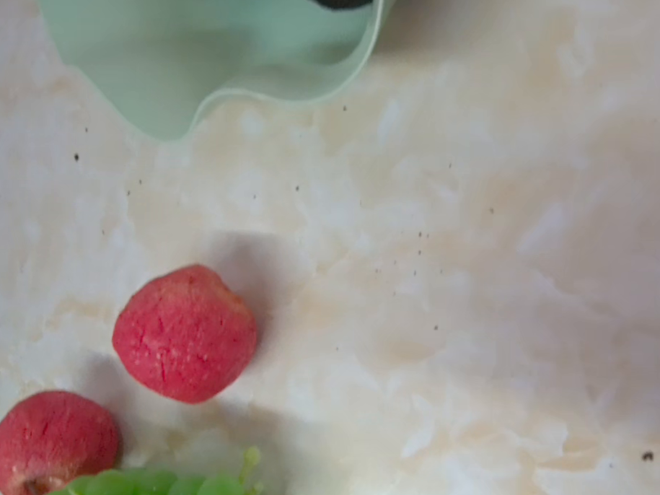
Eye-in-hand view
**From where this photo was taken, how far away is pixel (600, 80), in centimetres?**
17.7 cm

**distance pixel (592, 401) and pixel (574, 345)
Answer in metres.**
0.020 m

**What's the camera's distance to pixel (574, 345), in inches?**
6.6 in

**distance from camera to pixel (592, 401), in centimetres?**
16.0 cm

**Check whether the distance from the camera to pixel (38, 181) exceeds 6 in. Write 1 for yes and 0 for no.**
1

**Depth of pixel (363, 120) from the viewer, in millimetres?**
229 mm

